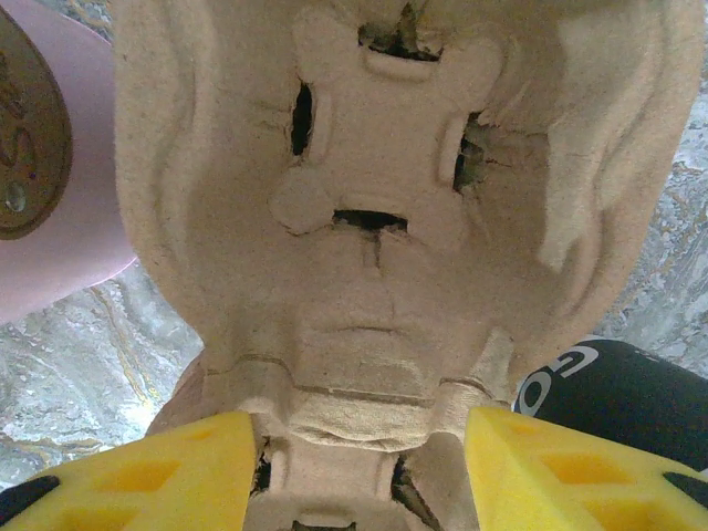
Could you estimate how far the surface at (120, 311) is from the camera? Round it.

Somewhere near 18 cm.

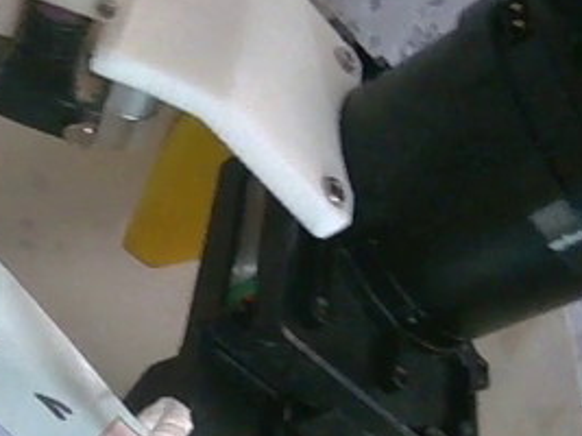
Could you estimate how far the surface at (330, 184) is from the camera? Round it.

Somewhere near 16 cm.

